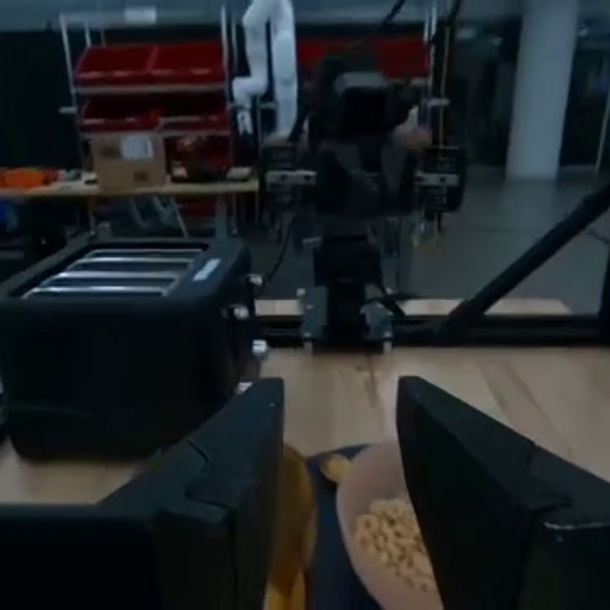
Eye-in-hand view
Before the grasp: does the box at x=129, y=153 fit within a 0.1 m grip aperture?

no

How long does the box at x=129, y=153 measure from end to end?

Around 0.36 m, longest side.

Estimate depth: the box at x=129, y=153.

Roughly 2.67 m.

